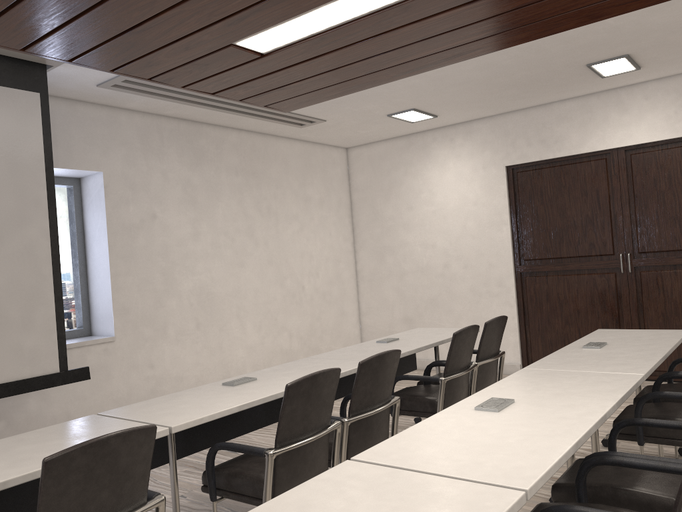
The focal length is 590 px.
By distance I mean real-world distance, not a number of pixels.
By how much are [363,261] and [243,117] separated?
2731 millimetres

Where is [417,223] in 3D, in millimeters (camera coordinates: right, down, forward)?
(946, -404, 7330)

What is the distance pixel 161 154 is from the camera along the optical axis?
18.3 feet

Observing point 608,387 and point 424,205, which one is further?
point 424,205

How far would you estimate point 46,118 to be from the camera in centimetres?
410

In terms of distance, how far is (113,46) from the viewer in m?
2.69

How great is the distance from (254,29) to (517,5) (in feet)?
3.80

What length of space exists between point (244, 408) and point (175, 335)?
9.91 ft

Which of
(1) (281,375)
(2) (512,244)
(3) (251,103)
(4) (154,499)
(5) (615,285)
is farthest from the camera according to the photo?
(2) (512,244)

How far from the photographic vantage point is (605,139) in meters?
5.97

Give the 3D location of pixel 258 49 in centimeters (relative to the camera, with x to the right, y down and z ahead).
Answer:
(-41, -101, 289)

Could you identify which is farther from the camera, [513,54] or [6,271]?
[513,54]

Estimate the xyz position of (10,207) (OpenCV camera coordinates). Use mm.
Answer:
(-2164, -322, 3865)

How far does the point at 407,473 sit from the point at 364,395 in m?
1.25

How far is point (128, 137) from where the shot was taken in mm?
5320

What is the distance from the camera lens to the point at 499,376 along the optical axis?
175 inches

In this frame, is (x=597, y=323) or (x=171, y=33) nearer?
(x=171, y=33)

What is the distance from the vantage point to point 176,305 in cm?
560

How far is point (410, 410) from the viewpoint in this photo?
3868 millimetres

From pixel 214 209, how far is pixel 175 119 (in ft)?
3.15

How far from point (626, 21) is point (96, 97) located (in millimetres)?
4111

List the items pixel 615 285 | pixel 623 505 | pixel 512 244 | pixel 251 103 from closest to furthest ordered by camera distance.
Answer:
pixel 623 505
pixel 251 103
pixel 615 285
pixel 512 244

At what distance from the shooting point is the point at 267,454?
2.45 metres
